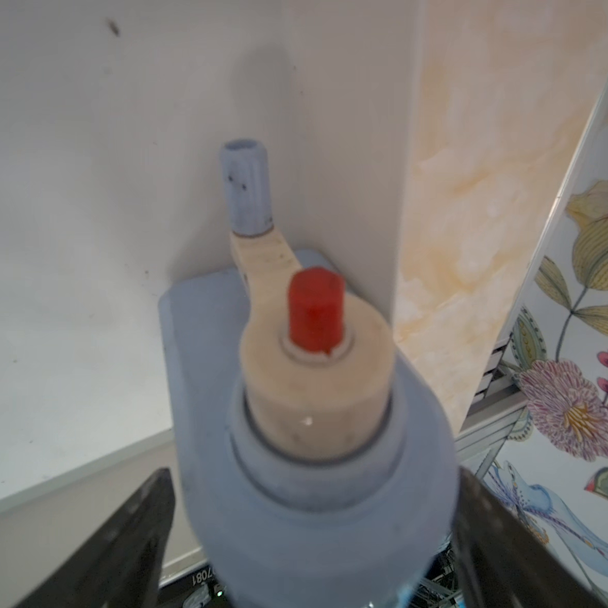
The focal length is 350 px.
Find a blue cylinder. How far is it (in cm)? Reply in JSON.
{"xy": [241, 153], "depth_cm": 7.9}
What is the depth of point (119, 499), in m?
0.144
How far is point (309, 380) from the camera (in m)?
0.051
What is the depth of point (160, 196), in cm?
9.3
